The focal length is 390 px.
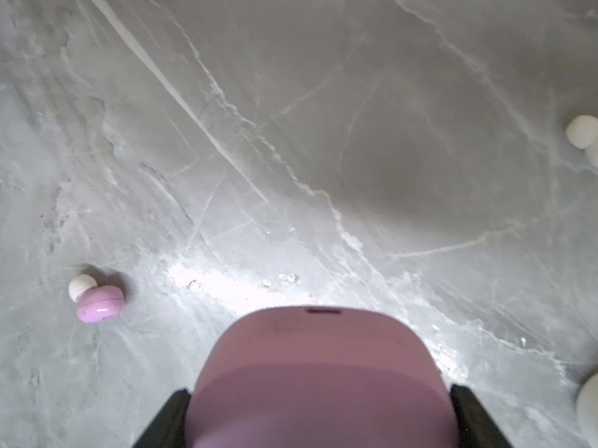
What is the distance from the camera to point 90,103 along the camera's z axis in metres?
0.187

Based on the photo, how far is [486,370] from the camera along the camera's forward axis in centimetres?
18.5

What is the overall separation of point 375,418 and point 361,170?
4.26 inches

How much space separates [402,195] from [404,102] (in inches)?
1.50

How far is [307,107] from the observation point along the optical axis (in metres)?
0.173

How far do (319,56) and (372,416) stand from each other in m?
0.134

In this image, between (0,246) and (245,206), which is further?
(0,246)

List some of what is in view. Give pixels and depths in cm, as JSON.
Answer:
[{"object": "counter", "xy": [298, 82], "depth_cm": 17.1}, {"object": "lilac-pink charging case", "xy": [322, 434], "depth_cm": 8.8}]

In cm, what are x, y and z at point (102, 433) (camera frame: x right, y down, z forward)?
(-10.4, 10.3, 22.3)

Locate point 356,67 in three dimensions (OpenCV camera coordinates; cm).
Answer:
(2.5, -6.4, 16.6)

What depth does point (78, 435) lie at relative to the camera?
22.5cm

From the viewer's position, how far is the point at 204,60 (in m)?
0.175

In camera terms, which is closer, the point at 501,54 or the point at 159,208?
the point at 501,54

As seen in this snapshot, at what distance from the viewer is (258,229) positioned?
0.187 m

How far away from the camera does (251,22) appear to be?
0.553ft

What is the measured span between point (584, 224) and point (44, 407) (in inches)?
11.01

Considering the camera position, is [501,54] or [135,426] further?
[135,426]

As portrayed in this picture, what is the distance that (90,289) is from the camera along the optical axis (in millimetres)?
196
